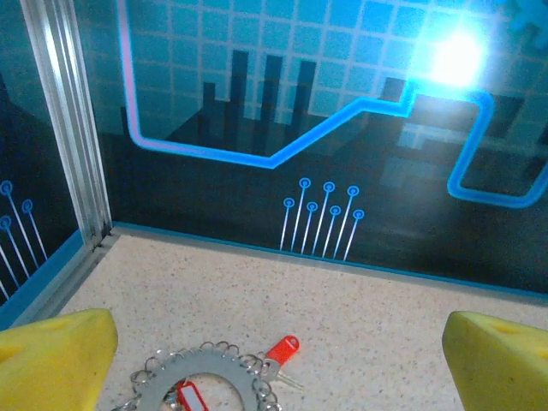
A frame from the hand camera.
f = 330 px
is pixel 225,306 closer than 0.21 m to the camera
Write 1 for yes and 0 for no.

0

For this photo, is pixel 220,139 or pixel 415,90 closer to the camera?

pixel 415,90

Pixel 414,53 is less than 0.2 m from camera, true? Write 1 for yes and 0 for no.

0

